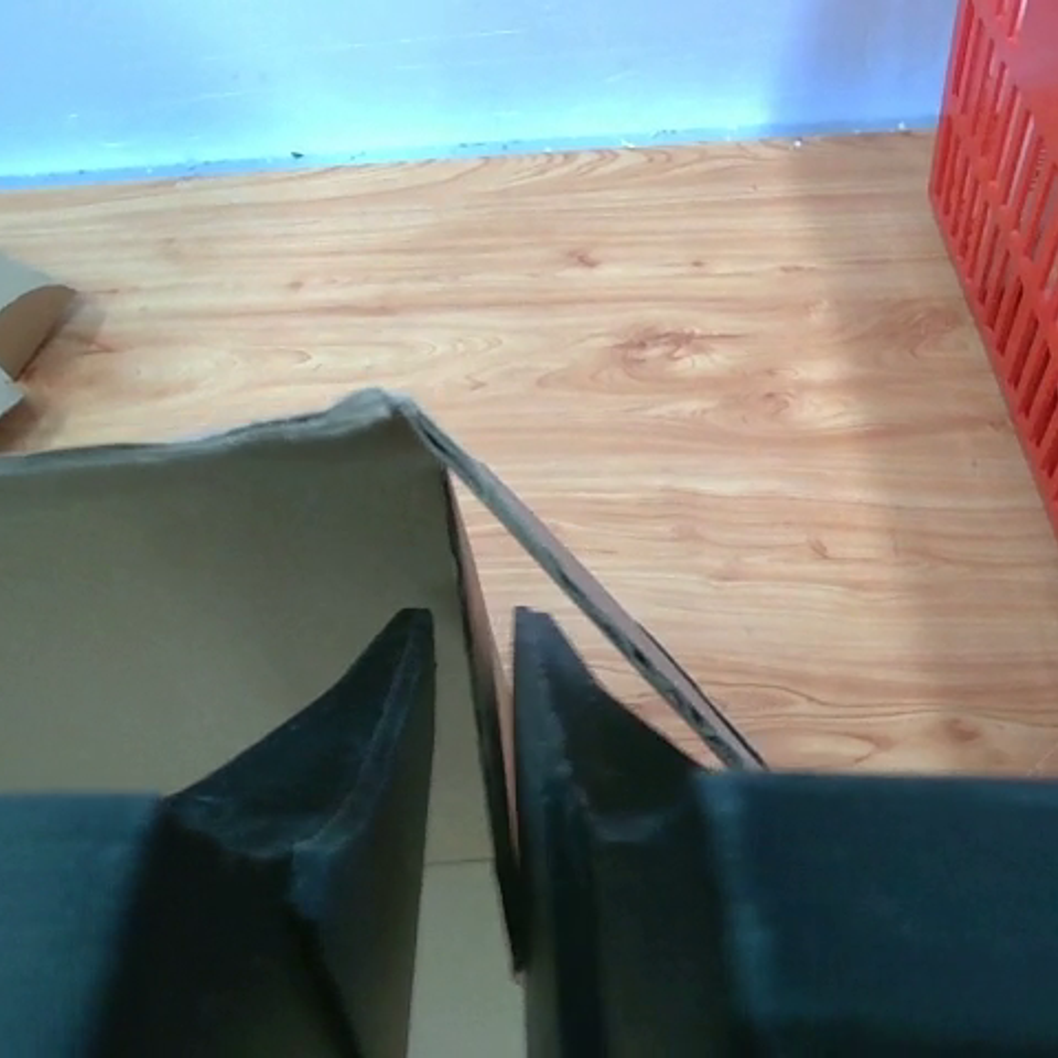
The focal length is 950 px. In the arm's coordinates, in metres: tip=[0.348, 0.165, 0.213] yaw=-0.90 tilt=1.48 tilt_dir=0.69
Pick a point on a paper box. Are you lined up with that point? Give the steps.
Paper box: at (23, 622)
Going straight down, the gripper lands at: (545, 917)
Offset right in the image ≈ -0.075 m
Offset up in the image ≈ 0.011 m
Image right, in the arm's axes = (cos(yaw), sin(yaw)) = (cos(-0.90), sin(-0.90)) = (0.622, -0.783)
Image up, in the arm's axes = (-sin(yaw), cos(yaw)) = (0.783, 0.622)
Move = offset right · image right + offset up · image up = -0.075 · (0.622, -0.783) + 0.011 · (0.783, 0.622) = (-0.038, 0.066) m
New position = tip + move = (0.348, 0.165) + (-0.038, 0.066) = (0.310, 0.231) m
Length of the move = √((-0.038)² + 0.066²) = 0.076 m
Lined up (within 0.02 m)? 0.076 ≥ 0.02, so no
